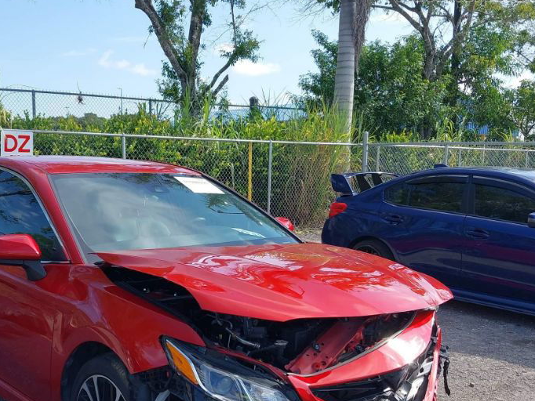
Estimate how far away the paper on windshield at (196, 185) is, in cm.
450.8
